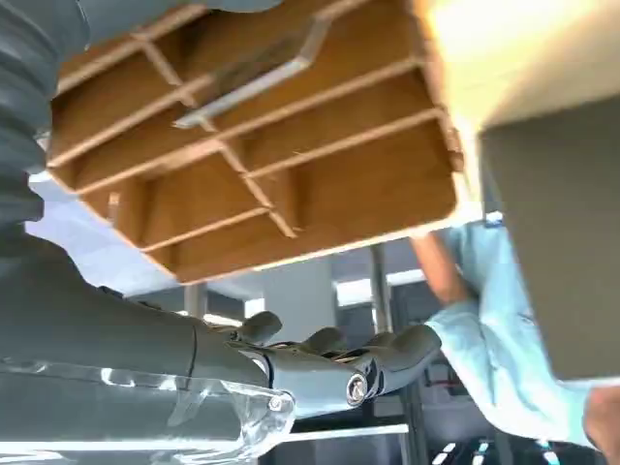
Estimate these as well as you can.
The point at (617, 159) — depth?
11.6 in
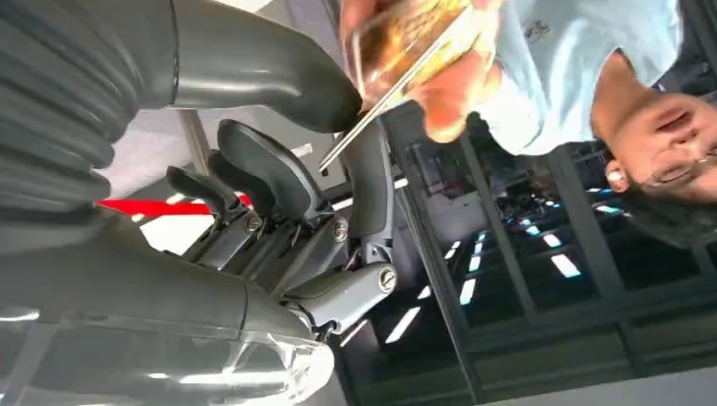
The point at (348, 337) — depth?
163.1 in
